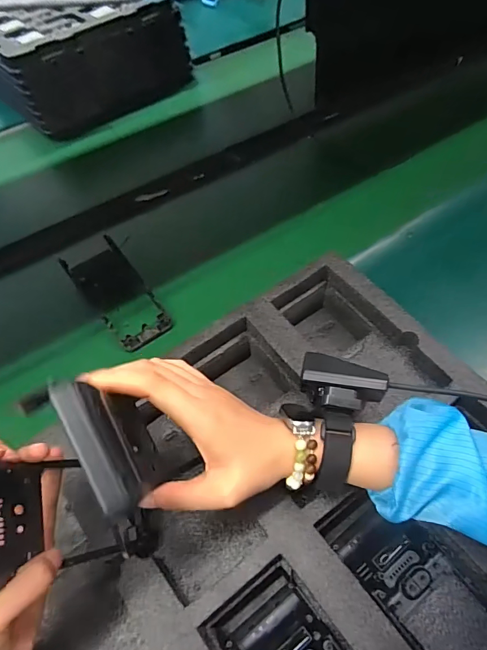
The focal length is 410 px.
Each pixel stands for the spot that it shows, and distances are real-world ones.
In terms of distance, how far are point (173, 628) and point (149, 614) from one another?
0.021m

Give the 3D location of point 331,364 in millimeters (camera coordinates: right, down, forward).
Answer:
(74, 35, 332)

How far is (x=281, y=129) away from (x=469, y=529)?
74.1cm

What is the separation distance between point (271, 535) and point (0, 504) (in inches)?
7.50

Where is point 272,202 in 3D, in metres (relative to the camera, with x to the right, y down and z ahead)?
(0.060, -0.216, 0.800)

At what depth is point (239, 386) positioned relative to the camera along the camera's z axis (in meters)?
0.478

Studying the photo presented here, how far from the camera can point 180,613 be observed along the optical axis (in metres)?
0.295

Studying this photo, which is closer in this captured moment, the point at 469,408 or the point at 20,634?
the point at 20,634

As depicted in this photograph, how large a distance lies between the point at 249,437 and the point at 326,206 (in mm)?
516

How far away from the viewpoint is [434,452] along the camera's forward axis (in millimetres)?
289

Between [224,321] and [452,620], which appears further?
[224,321]

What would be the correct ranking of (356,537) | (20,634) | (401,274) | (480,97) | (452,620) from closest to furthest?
(20,634), (452,620), (356,537), (401,274), (480,97)

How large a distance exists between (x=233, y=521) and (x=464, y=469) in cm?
20.0

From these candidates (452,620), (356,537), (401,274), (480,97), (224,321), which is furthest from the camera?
(480,97)

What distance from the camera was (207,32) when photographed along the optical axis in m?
1.247

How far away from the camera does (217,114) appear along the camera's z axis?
0.969 m

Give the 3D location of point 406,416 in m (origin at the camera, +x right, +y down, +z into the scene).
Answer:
(0.130, 0.073, 0.305)

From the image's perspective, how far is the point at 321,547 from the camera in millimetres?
309

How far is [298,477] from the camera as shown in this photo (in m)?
0.296

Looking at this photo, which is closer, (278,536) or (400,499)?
(400,499)

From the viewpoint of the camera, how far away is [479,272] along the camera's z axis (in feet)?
2.082

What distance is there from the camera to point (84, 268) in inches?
25.13

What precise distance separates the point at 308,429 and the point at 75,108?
81.2 cm
